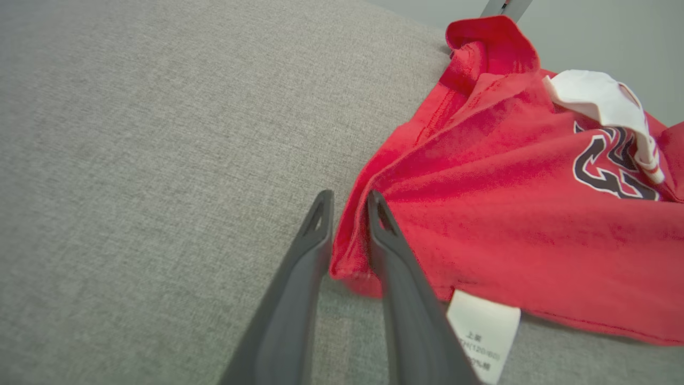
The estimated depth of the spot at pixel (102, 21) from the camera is 17 cm.
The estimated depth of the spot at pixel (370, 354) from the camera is 10 cm.
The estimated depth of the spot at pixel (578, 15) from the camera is 49 cm.
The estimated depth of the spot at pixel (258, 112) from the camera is 15 cm.
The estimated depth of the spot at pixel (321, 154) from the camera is 14 cm.
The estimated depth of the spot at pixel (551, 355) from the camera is 11 cm.
